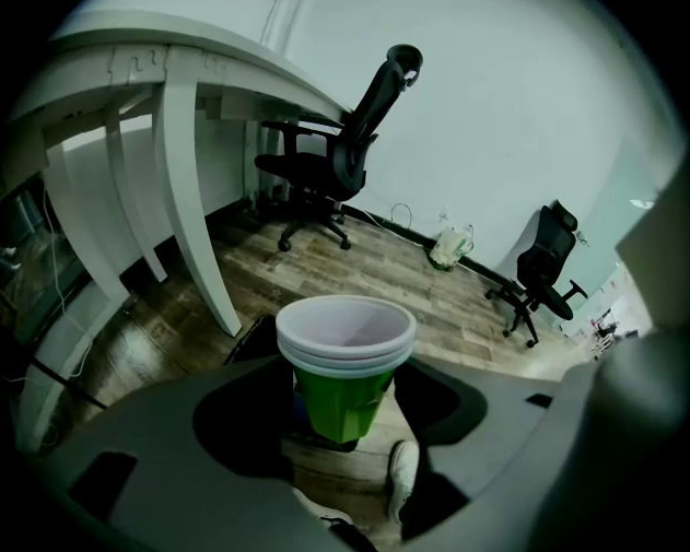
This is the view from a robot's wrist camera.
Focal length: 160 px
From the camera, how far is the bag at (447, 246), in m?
approx. 1.15 metres
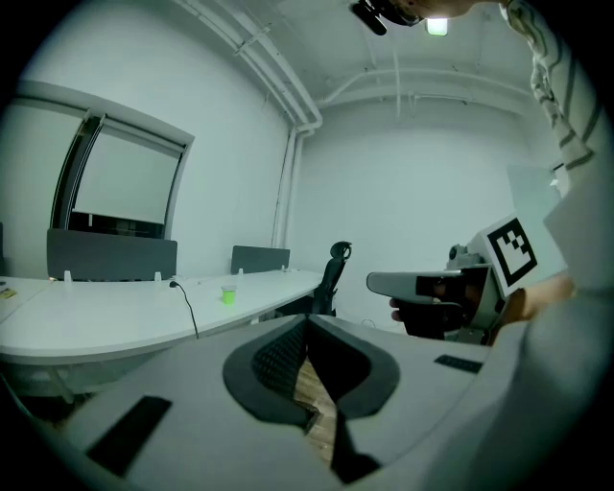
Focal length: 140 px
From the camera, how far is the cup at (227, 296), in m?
approx. 0.60 metres
